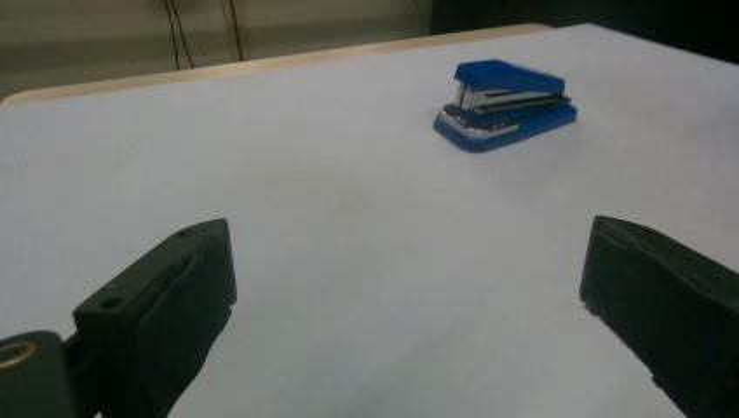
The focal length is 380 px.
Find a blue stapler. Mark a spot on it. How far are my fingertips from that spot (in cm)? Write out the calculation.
Where the fingertips would meet: pixel (402, 234), depth ≈ 11.4 cm
Blue stapler: pixel (511, 105), depth ≈ 30.9 cm
Forward = object depth − fingertip depth = 30.9 − 11.4 = 19.5 cm
Right of the fingertips ≈ 10.6 cm
Down from the fingertips ≈ -9.3 cm
Total distance = √(forward² + right² + down²) = √(19.5² + 10.6² + (-9.3)²) = 24.1 cm
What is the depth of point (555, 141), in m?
0.32
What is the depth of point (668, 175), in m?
0.28
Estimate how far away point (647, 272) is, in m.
0.07
